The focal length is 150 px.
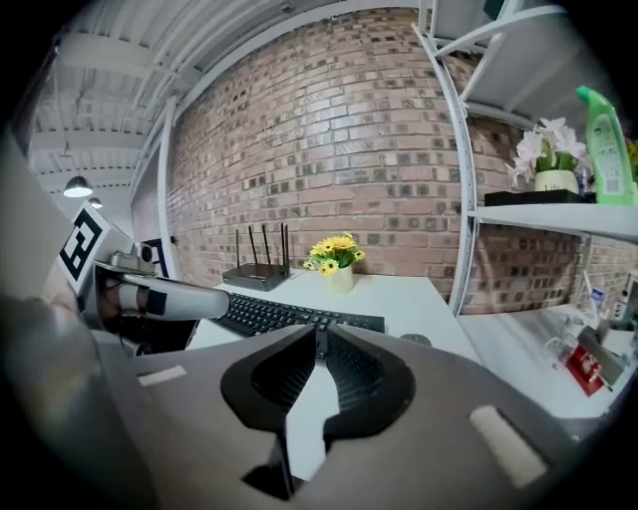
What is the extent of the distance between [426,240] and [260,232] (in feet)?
2.495

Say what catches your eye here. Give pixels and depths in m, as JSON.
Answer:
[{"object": "keyboard", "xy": [290, 315], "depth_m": 0.310}]

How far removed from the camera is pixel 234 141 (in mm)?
715

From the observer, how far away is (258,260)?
0.807 metres

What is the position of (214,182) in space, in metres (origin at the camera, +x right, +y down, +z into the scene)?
(-0.716, -0.461, 0.837)

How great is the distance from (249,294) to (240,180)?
2.122 ft

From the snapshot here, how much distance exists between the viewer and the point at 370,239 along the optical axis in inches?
22.44

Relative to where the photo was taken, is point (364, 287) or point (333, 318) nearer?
point (333, 318)

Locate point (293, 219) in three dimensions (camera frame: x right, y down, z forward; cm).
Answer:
(-12.8, -14.6, 67.4)

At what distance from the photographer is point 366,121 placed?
47.0 cm

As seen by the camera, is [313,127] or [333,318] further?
[313,127]

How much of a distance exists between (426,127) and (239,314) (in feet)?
2.791

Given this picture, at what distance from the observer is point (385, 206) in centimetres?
52.5

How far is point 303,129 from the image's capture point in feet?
1.855

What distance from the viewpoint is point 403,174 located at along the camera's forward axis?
18.70 inches

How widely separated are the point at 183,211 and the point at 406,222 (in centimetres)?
169.3

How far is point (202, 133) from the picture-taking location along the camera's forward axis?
2.680ft

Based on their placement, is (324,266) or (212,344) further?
(324,266)
